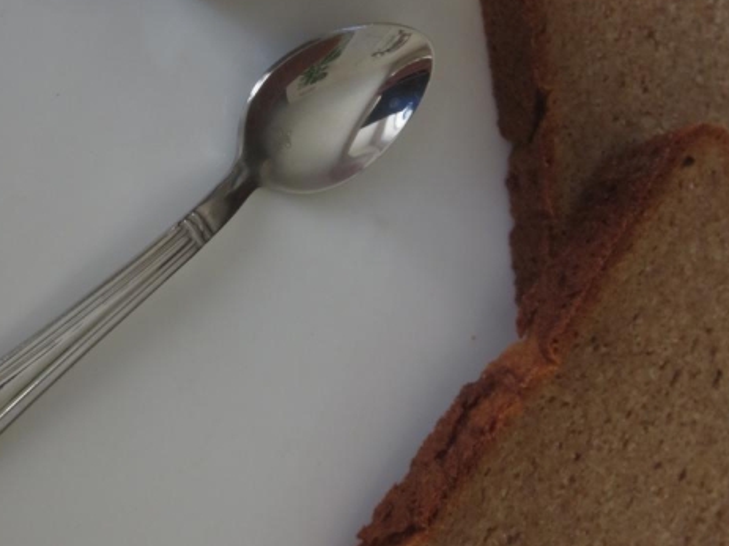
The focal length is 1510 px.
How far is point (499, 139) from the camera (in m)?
0.321
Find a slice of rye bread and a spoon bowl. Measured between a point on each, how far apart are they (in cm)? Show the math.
Slice of rye bread: pixel (591, 442), depth ≈ 31.2 cm
Spoon bowl: pixel (334, 107), depth ≈ 29.6 cm
Difference in the image plane ≈ 8.6 cm
Depth difference = 31.2 - 29.6 = 1.6 cm
Total distance = sqrt(difference in the image plane^2 + depth difference^2) = sqrt(8.6^2 + 1.6^2) = 8.7 cm
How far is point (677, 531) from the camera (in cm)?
32.2
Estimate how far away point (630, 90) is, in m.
0.321
